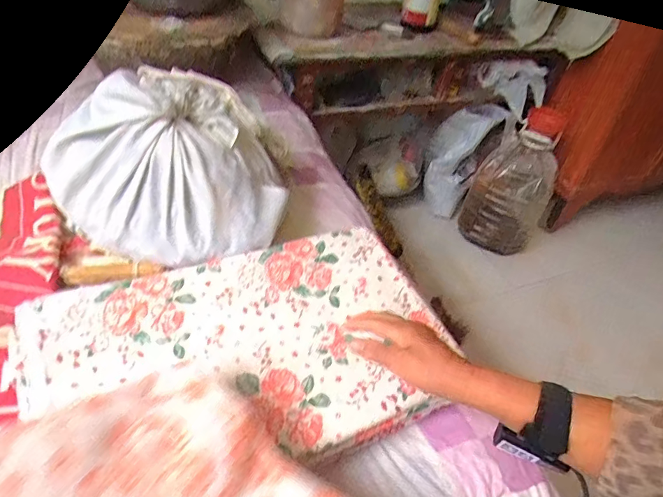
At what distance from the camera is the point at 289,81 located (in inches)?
45.02

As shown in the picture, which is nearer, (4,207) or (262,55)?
(4,207)

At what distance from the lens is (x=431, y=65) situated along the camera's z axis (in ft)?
4.261

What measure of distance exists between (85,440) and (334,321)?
1.098 feet

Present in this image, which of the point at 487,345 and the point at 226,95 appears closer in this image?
the point at 226,95

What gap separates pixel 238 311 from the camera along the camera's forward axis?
59.1 cm

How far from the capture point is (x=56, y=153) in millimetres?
623

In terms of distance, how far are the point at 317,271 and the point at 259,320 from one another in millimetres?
123

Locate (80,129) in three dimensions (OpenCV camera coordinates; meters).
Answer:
(-0.351, -0.166, 0.612)

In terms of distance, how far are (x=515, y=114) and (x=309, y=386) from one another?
1.429m

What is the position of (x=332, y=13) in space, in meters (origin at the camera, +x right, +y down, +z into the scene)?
(0.002, -0.563, 1.048)

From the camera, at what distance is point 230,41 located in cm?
96.6

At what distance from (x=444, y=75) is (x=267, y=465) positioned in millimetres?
1262

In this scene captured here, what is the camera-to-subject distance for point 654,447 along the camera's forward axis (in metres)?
0.352

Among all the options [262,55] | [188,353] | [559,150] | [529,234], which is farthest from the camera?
[529,234]

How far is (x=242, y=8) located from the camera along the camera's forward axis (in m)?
1.021

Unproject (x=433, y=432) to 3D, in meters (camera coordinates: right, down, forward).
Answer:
(0.134, 0.242, 0.574)

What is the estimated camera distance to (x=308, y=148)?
98.5cm

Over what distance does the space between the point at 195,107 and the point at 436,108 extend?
3.452 feet

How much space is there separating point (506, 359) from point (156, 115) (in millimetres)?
1585

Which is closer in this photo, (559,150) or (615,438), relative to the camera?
(615,438)

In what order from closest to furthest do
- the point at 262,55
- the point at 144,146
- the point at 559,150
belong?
the point at 144,146, the point at 262,55, the point at 559,150

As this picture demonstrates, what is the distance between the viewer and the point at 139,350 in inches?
20.90
